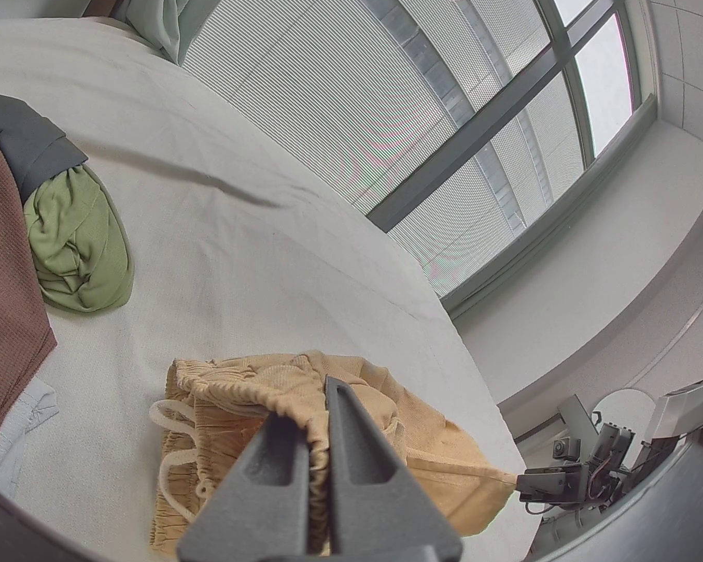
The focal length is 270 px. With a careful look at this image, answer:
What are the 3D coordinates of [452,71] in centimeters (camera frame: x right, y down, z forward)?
(54.8, -102.5, 107.9)

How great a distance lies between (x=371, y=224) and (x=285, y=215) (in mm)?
874

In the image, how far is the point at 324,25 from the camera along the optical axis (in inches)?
30.74

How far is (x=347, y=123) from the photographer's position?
1128 millimetres

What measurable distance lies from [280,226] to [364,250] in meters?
0.432

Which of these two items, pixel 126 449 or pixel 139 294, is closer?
pixel 126 449

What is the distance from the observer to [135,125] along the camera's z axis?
308 millimetres

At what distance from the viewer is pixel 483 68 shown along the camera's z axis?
110.3 centimetres

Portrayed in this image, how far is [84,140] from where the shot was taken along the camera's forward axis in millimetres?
204

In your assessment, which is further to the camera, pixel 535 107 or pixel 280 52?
pixel 535 107

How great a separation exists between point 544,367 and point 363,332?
1.799 metres

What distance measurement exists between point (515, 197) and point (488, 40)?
3.338 ft

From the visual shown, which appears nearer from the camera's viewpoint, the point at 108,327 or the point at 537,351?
the point at 108,327

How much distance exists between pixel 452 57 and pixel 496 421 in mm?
1597

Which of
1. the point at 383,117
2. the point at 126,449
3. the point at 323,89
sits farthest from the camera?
the point at 383,117

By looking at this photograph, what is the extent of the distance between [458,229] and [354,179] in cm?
80.3

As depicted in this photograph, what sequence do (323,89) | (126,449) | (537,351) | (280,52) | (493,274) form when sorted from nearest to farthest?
(126,449), (280,52), (323,89), (537,351), (493,274)

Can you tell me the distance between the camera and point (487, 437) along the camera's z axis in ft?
2.287

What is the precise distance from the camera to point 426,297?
1240 millimetres

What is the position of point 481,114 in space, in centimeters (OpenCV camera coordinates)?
(75.9, -89.7, 126.9)

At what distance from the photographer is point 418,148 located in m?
1.349

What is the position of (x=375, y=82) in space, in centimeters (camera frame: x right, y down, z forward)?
(13.6, -88.8, 102.3)

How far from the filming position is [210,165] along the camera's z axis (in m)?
0.434
